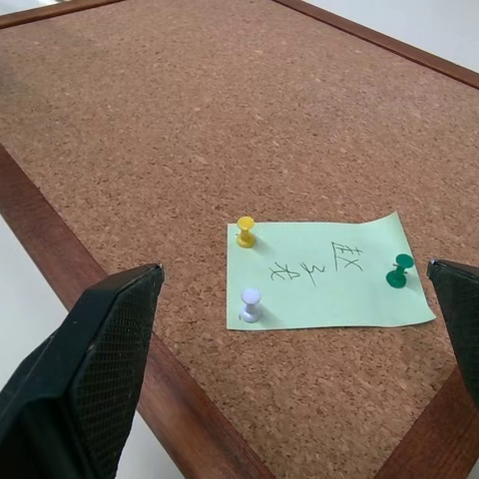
How long is the green note, measured along its longest visible side in m? Digits only. -> 0.08
